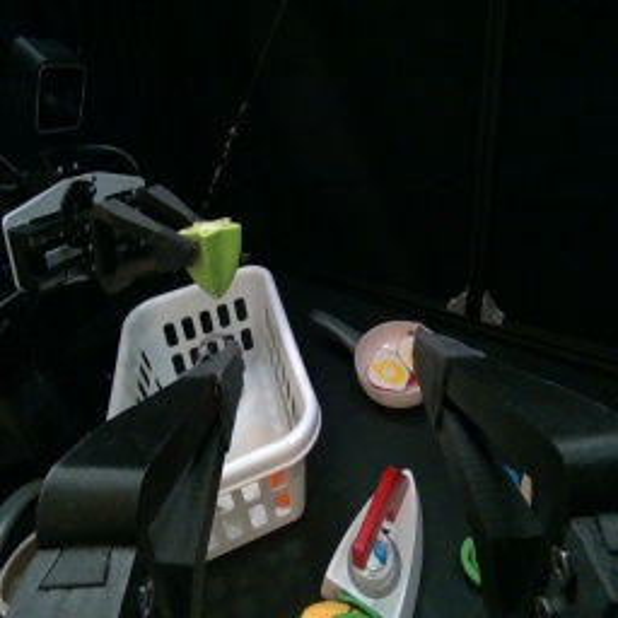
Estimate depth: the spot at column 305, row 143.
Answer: It's roughly 66.6 cm from the lens.
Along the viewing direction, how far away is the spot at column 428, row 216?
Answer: Around 58.6 cm.
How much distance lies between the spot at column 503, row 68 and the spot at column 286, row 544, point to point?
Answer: Roughly 49.2 cm in a straight line.
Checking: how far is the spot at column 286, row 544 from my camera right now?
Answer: Maybe 39.4 cm.
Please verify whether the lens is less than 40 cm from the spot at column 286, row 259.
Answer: No
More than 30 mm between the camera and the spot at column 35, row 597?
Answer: Yes
